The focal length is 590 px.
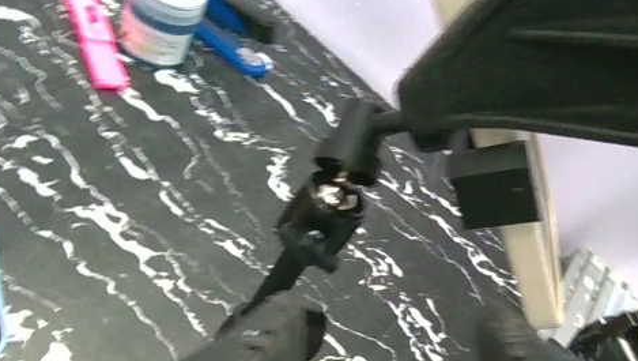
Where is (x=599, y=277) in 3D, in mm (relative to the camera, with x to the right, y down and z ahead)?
(344, 117, 677)

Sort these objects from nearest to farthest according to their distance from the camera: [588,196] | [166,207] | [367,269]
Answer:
1. [166,207]
2. [367,269]
3. [588,196]

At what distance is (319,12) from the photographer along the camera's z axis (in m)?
0.784

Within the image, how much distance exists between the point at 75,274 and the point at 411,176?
367mm

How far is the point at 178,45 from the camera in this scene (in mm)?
583

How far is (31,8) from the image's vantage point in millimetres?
575

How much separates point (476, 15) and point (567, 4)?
20 millimetres

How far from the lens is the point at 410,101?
14.9 centimetres

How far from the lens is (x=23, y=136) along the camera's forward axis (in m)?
0.472

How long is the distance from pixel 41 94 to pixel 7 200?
0.115m

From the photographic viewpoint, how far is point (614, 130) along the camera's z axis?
0.417 ft

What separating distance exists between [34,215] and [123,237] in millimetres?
58

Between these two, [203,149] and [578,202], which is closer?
[203,149]

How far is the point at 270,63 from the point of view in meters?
0.681

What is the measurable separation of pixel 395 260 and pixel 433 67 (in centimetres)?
42.1

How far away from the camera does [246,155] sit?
22.12 inches

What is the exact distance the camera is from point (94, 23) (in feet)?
1.895

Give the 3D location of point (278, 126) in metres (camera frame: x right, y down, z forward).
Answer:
(-0.039, -0.054, 0.613)

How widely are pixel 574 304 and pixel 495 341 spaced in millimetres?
576

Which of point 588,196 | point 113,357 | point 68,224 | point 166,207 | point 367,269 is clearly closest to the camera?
point 113,357

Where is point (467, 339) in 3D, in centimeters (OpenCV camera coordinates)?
(13.6, 14.5, 51.6)

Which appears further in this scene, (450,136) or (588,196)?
(588,196)

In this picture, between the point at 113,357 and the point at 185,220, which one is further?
the point at 185,220
